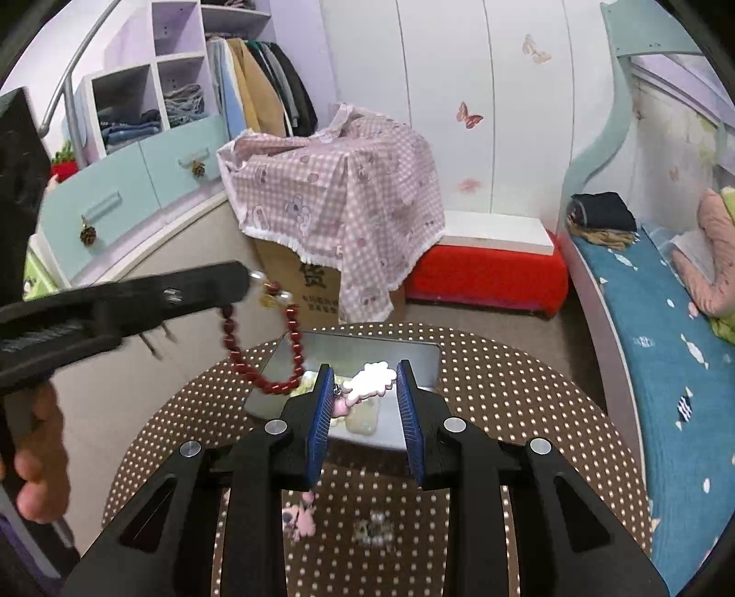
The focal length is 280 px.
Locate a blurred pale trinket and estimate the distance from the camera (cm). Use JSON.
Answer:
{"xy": [375, 528], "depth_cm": 16.6}

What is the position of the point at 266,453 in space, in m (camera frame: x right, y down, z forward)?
(-0.025, 0.039, 0.065)

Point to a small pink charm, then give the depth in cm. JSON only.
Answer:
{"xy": [301, 519], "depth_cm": 17.5}

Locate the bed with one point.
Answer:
(666, 331)

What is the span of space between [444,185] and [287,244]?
0.892m

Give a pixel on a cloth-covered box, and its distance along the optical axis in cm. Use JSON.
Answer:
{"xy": [340, 193], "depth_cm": 68.6}

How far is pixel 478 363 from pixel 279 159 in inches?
29.88

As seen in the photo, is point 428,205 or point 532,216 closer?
point 428,205

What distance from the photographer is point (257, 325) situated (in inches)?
41.84

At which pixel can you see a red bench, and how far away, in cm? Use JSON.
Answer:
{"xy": [487, 271], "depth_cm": 113.4}

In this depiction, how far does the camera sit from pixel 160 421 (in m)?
0.262

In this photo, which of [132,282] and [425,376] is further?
[425,376]

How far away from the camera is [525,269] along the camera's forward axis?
1062 mm

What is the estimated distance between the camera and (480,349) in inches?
11.40

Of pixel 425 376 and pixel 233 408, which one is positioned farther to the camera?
pixel 233 408

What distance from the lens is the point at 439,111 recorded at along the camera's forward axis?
105.6 centimetres

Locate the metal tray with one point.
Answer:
(414, 363)

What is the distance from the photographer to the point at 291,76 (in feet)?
3.092

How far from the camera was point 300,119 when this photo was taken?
106.4 centimetres

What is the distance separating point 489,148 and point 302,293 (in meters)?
1.080

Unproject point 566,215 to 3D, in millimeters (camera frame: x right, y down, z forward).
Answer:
(988, -439, 1064)

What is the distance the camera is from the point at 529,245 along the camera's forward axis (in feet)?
3.394

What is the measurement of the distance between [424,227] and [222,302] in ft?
3.641
